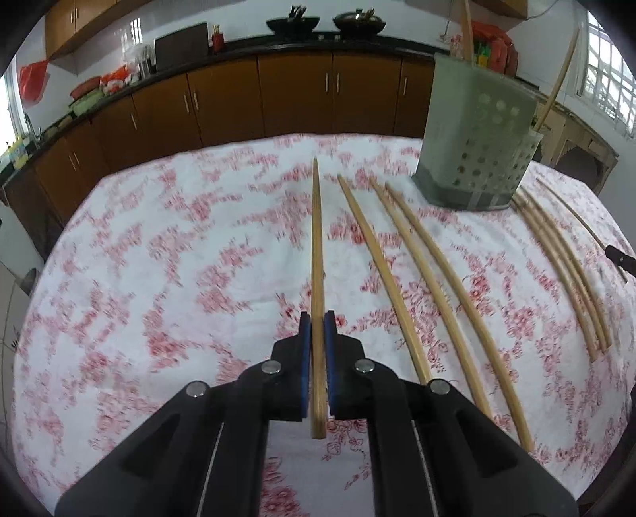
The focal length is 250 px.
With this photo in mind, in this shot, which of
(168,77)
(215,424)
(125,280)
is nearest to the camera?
(215,424)

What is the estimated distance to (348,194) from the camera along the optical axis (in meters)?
0.23

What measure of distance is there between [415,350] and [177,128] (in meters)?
1.54

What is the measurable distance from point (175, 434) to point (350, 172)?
26.9cm

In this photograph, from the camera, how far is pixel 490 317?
14.6 centimetres

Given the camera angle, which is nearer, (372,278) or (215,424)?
(215,424)

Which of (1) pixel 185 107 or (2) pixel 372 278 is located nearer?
(2) pixel 372 278

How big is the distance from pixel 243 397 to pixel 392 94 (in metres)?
1.50

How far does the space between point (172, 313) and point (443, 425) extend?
171mm

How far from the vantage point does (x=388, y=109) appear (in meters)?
1.19

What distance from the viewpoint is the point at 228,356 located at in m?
0.13

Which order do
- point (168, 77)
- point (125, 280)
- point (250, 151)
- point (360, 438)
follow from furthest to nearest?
point (168, 77)
point (250, 151)
point (125, 280)
point (360, 438)

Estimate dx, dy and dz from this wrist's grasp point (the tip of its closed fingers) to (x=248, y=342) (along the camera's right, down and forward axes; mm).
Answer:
(-42, 16, 10)

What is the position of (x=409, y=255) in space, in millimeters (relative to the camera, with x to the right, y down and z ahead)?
(73, -4, 184)

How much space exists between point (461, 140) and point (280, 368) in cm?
21.6

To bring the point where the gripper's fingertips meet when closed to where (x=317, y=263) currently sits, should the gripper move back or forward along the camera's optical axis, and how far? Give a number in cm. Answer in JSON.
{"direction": "forward", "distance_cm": 2.8}

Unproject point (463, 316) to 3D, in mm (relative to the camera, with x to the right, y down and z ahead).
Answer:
(104, 40, 148)

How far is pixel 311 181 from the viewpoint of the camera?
24.7cm

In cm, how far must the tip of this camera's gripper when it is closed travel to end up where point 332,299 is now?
3.2

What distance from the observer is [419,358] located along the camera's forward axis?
13.0 cm

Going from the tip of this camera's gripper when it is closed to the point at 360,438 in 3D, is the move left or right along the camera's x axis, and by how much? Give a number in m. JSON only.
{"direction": "right", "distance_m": 0.023}

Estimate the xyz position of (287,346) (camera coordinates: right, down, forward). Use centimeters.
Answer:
(-1.2, 3.4, 9.2)

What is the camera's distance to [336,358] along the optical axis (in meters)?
0.08

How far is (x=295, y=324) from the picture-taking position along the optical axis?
14.9 centimetres

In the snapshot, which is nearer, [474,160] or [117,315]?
[117,315]

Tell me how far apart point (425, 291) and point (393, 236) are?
2.21 inches

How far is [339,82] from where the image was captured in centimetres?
104.7
